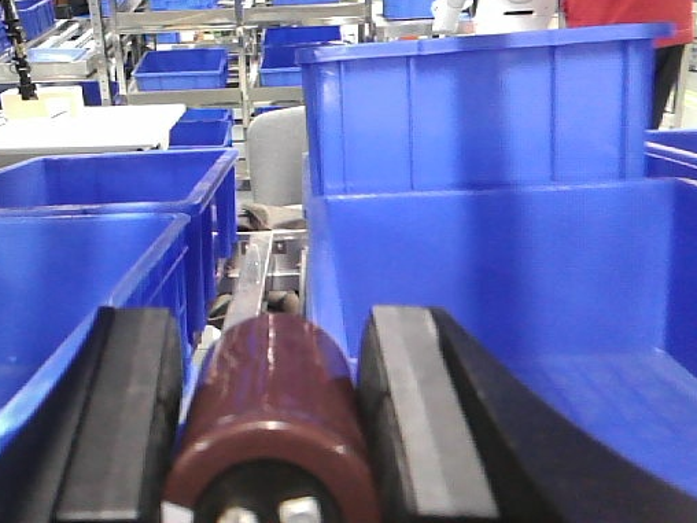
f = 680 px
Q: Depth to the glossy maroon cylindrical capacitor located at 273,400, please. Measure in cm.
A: Roughly 10.0cm.
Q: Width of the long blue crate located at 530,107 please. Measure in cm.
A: Something like 13.8cm.
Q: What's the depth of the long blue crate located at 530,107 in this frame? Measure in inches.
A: It's 24.5in away.
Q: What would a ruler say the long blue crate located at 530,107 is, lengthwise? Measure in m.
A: I'd say 0.305m.
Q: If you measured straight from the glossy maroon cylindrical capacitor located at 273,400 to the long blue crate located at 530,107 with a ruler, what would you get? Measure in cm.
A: About 58.2cm, straight-line.
